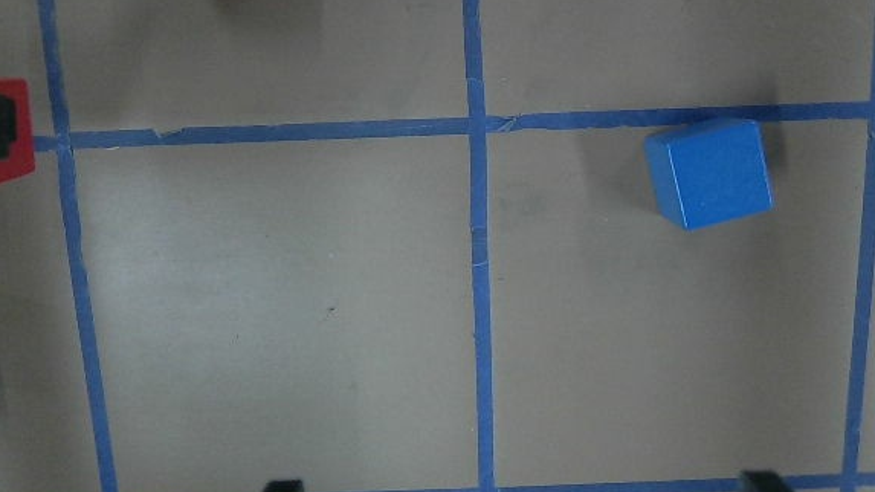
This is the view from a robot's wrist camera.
the red block near [19, 165] less than 9.5 inches from the end effector fingertips
No
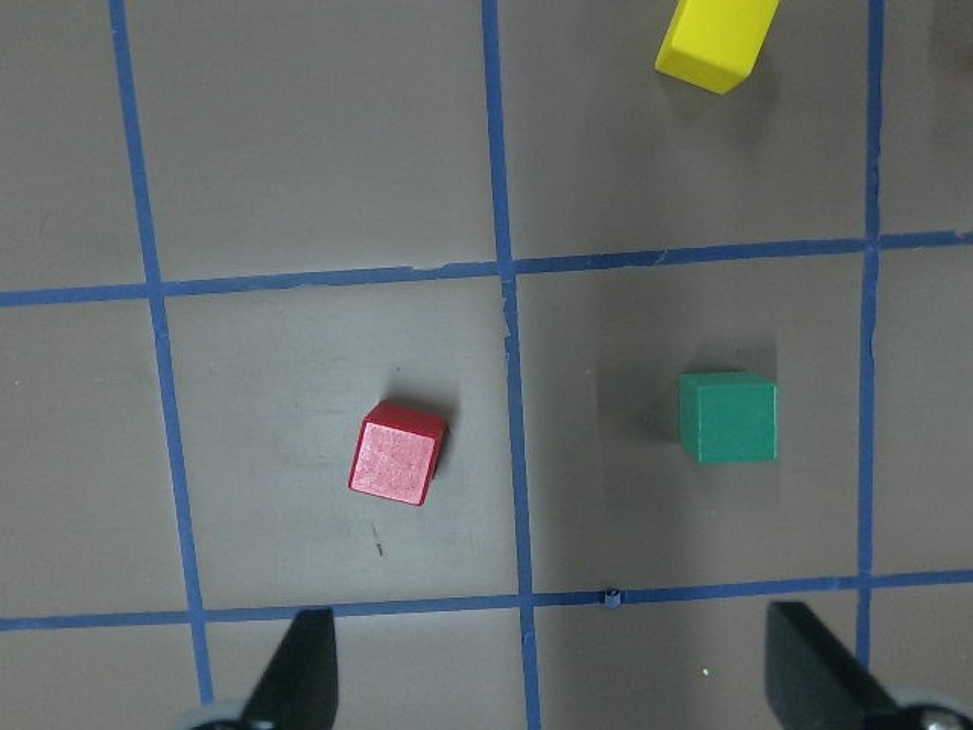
the red block near [400, 440] less than 6 inches from the end effector fingertips
No
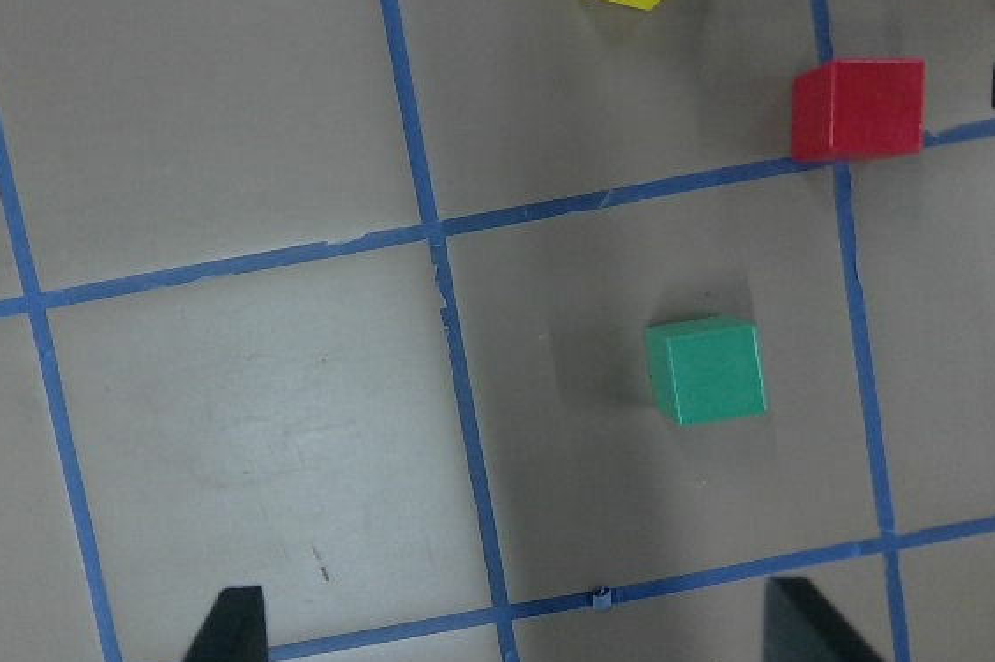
the red block near [856, 110] less than 9 inches from the end effector fingertips
No
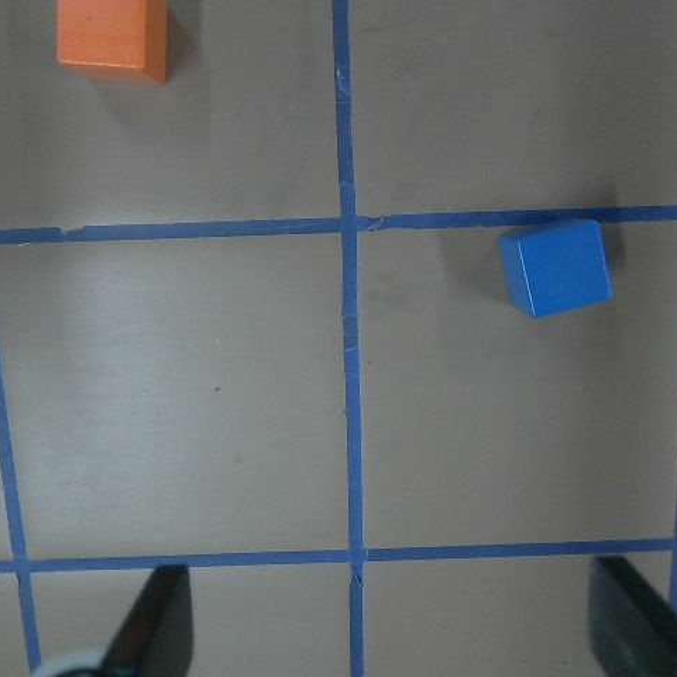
the blue block near [554, 264] less than 20 inches from the end effector fingertips
Yes
